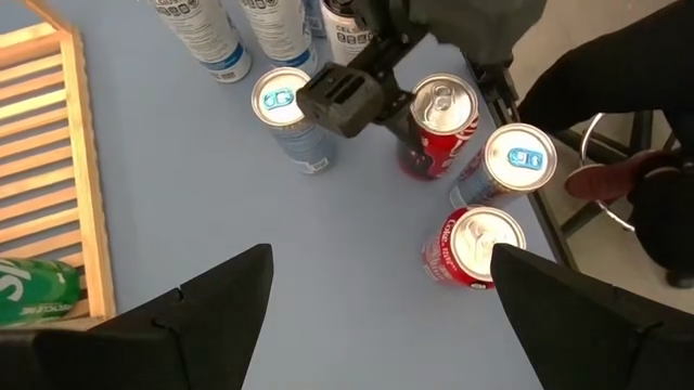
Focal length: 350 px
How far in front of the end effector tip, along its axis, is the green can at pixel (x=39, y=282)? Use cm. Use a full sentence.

Moving straight along its axis, the tool tip reaches the level of the green can at pixel (x=39, y=282) after 18.4 centimeters.

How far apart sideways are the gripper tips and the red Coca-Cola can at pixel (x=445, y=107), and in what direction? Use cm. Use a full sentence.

Seen from the wrist camera, the red Coca-Cola can at pixel (x=445, y=107) is offset from the fingertips by 6.6 centimeters right.

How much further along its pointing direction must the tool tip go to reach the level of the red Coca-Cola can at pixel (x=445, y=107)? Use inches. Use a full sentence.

Moving straight along its axis, the tool tip reaches the level of the red Coca-Cola can at pixel (x=445, y=107) after 7.7 inches.

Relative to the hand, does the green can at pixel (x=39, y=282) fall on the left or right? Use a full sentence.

Relative to the end effector, the green can at pixel (x=39, y=282) falls on the left.

